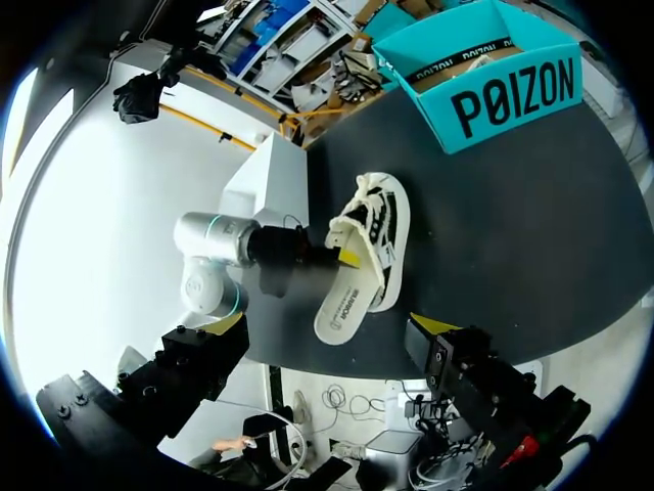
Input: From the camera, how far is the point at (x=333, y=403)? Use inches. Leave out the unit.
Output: 46.9
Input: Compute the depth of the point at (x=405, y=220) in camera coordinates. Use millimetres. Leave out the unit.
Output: 364
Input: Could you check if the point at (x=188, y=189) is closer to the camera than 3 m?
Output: Yes.
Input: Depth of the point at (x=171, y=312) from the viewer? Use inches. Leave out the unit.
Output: 45.2
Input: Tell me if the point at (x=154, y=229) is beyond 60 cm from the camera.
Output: Yes.
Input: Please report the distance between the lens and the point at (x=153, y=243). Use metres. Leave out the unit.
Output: 1.165
